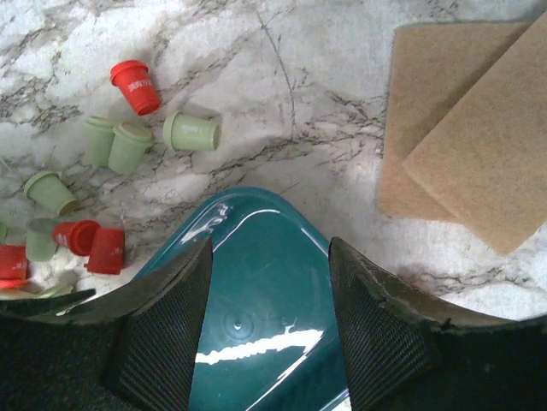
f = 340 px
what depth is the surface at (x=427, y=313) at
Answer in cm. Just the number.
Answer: 6.9
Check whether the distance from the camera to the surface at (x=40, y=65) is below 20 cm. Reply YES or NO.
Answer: NO
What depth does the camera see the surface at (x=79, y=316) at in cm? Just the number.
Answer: 6.7
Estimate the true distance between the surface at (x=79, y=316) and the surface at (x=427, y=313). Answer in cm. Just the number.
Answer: 7.1
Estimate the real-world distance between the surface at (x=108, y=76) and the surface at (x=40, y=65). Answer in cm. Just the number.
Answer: 9.1
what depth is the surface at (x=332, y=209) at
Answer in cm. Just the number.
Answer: 28.4
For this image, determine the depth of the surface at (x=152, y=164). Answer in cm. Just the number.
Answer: 32.8
